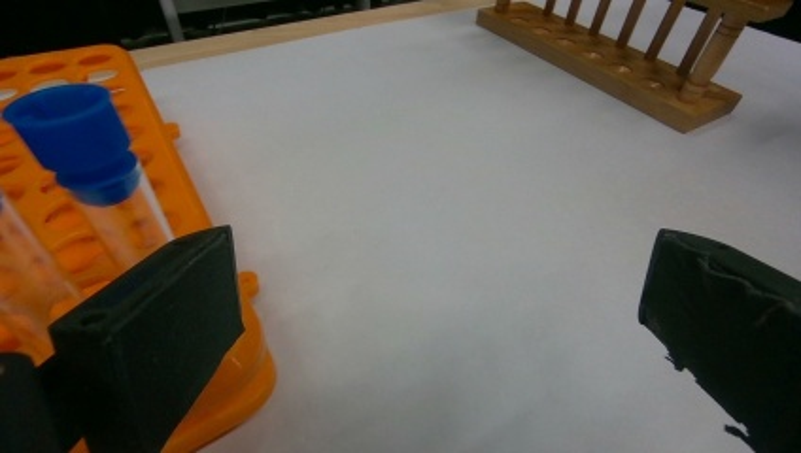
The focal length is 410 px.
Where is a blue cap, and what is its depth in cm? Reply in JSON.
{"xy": [65, 121], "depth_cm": 6.9}
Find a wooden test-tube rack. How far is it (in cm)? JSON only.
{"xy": [669, 89], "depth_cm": 31.5}
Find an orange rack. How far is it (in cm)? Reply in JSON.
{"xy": [235, 395], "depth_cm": 12.3}
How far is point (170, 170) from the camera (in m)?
0.166
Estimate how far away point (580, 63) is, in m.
0.348
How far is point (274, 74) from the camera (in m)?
0.333
